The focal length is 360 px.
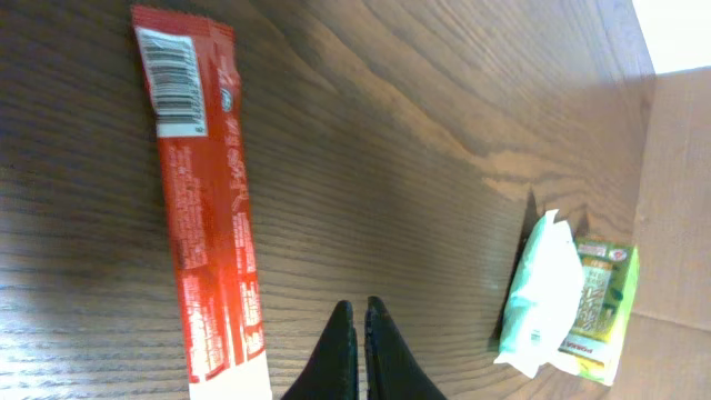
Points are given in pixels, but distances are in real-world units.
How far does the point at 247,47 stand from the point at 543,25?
10.99 inches

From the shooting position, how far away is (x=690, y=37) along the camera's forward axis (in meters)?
0.54

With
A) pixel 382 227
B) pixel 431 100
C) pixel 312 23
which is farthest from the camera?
pixel 431 100

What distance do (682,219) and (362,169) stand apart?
2.056 feet

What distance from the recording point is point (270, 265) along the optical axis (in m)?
0.15

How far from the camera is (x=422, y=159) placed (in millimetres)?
210

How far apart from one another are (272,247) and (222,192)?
0.04 m

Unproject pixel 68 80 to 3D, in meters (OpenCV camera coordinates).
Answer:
(-0.081, -0.034, 0.102)

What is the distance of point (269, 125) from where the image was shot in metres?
0.14

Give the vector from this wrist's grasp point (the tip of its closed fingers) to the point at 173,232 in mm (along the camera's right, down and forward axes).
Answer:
(-57, -24, 20)

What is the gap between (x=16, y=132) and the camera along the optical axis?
0.10 meters

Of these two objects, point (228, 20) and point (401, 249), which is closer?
point (228, 20)

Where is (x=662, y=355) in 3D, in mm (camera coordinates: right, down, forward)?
(458, 231, 527)

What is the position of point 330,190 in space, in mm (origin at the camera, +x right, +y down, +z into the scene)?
(-10, -4, 167)

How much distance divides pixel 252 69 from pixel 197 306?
0.291 ft

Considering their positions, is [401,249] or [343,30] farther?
[401,249]

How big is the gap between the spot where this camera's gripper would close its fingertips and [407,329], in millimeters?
127

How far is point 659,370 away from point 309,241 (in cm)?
63.7

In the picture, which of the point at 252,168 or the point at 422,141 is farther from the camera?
the point at 422,141

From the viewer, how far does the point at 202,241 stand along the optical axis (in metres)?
0.12

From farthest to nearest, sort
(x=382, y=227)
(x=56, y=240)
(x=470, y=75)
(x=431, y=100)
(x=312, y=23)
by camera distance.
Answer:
(x=470, y=75) > (x=431, y=100) > (x=382, y=227) > (x=312, y=23) > (x=56, y=240)

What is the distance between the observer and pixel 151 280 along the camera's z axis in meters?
0.12

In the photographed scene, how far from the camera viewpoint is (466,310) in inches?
9.95

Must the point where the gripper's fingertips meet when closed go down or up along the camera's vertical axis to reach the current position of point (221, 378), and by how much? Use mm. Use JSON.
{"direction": "down", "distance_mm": 30}

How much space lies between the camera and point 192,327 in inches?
4.76

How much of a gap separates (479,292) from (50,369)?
241mm

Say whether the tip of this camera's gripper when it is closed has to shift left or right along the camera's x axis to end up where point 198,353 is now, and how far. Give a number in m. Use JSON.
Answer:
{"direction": "left", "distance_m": 0.052}
